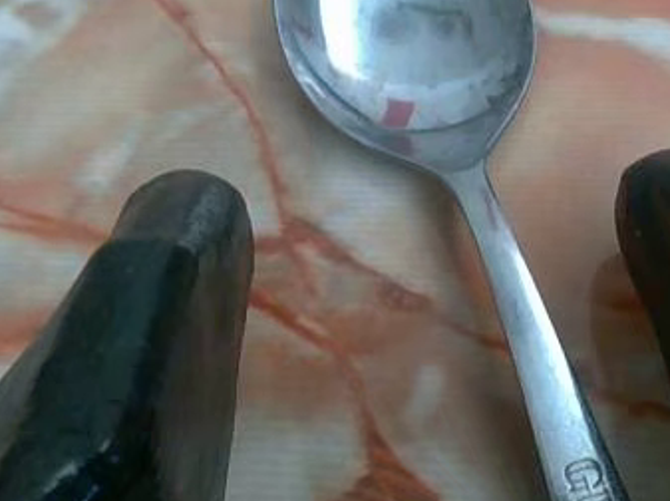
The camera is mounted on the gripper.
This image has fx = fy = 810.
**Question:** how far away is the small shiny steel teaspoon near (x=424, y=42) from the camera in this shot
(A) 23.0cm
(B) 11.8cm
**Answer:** B

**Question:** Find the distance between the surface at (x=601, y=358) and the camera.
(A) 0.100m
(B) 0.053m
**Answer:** A

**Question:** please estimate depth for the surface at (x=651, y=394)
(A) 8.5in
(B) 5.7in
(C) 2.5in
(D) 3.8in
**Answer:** D

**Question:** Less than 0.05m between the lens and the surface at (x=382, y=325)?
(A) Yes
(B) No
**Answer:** B

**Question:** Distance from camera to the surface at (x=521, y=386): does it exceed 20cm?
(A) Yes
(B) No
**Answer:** B

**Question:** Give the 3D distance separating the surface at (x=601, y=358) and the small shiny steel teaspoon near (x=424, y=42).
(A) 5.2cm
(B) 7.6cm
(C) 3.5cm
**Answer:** A

